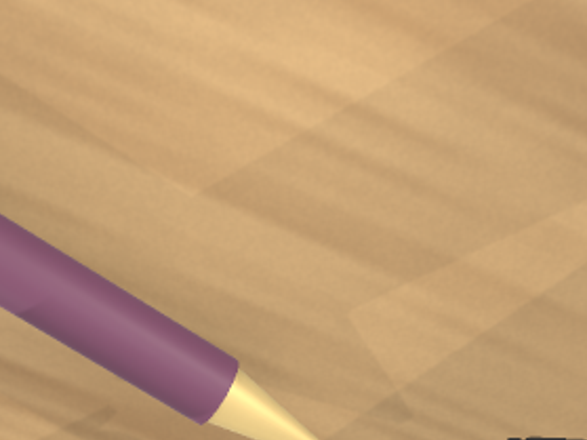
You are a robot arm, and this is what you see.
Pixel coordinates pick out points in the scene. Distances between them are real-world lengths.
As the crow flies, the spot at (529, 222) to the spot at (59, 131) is 0.059 meters.
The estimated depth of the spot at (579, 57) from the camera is 0.094 meters.
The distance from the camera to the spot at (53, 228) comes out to 0.100 meters.
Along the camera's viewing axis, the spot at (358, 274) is 0.103 meters out.
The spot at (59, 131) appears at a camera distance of 0.096 meters.
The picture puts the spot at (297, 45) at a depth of 0.093 meters.
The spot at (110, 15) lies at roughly 0.091 meters from the camera.
